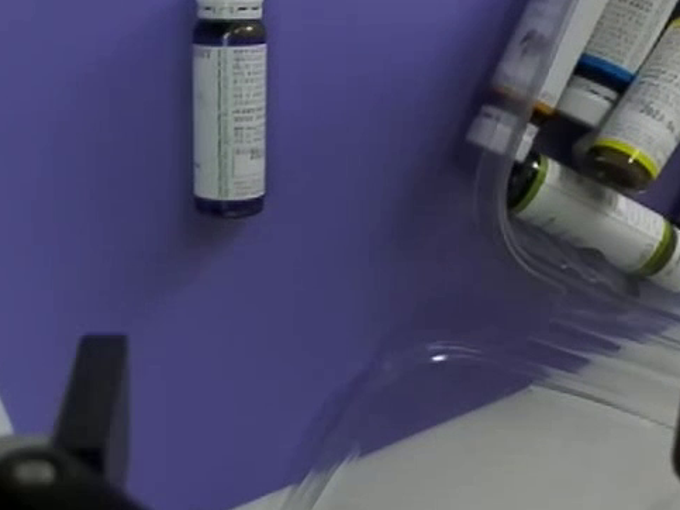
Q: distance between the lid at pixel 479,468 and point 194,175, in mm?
179
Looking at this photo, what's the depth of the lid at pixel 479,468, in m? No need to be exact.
0.43
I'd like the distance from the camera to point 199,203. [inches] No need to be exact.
14
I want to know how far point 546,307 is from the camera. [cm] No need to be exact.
42
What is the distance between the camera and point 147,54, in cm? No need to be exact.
34
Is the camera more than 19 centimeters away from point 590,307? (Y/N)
Y.
